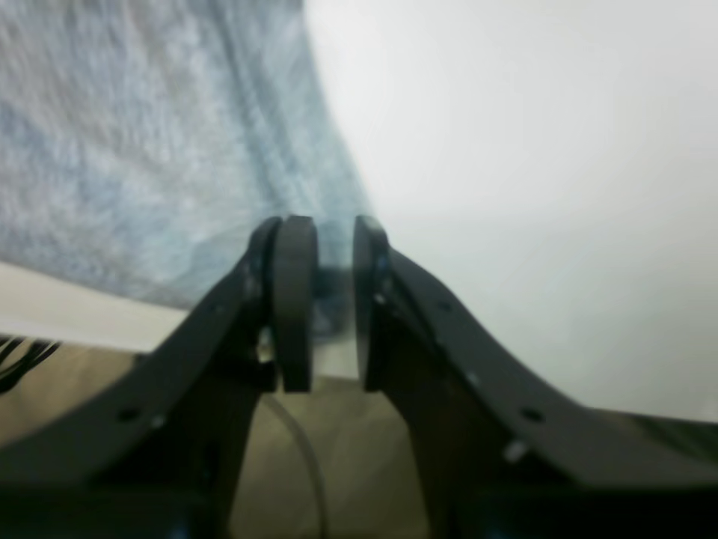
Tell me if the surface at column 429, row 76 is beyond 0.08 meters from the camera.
yes

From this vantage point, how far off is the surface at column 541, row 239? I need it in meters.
0.131 meters

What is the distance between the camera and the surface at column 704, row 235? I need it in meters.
0.133 meters

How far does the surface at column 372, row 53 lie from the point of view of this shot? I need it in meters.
0.115 meters

